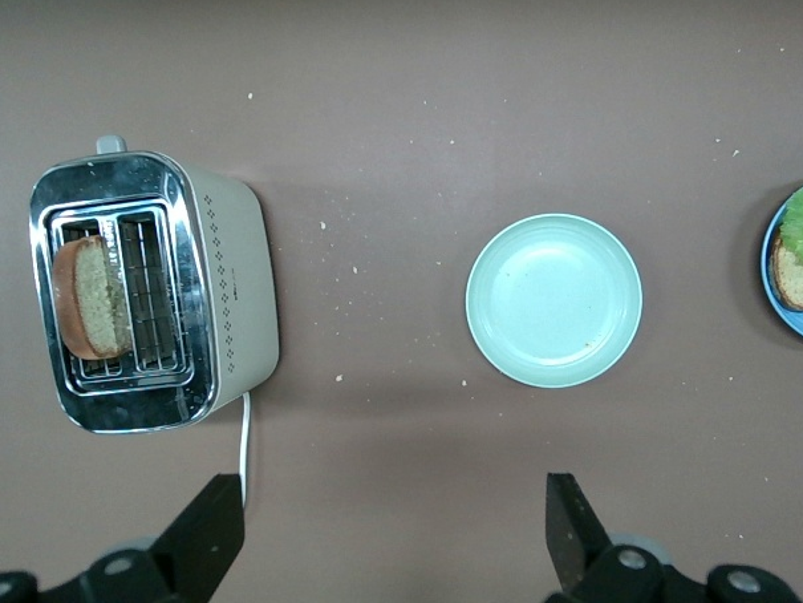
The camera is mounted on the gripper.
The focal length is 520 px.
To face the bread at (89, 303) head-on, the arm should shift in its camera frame up.
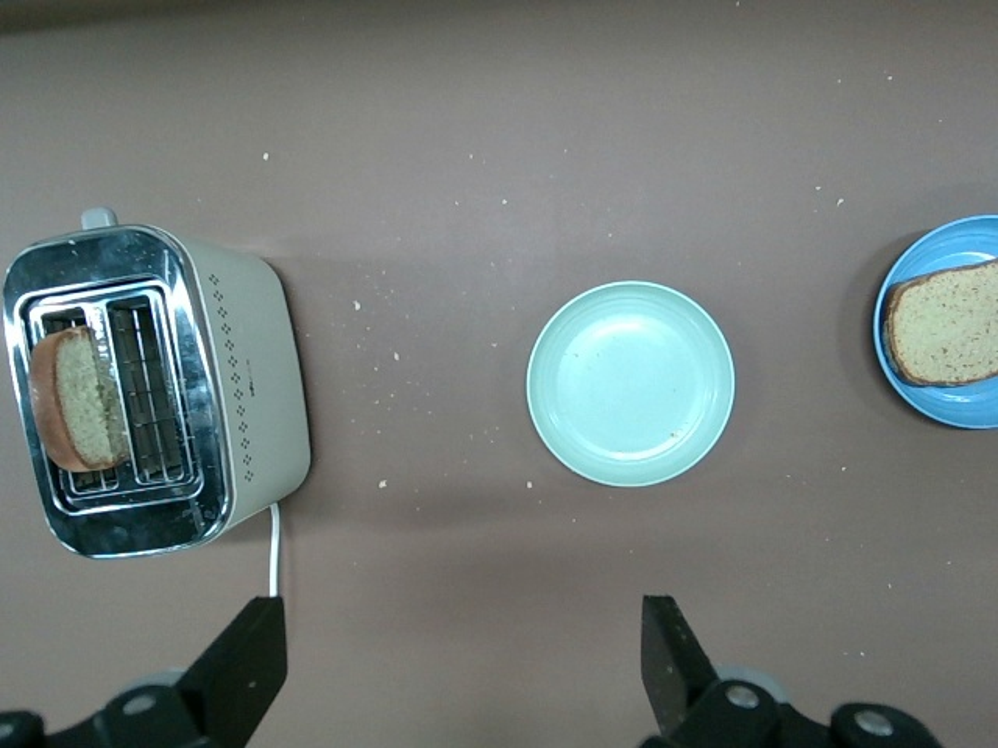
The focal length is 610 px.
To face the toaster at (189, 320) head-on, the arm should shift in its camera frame up.
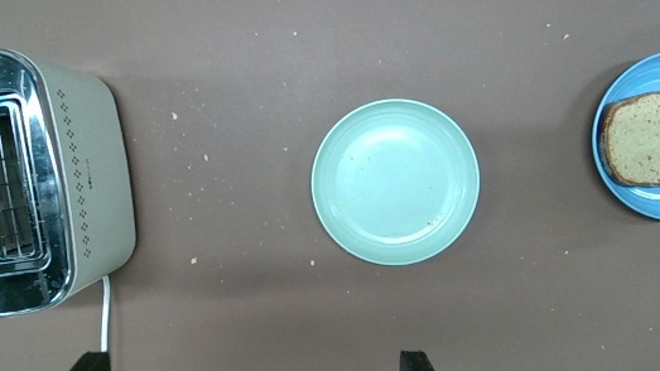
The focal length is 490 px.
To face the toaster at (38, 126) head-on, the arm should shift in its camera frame up.
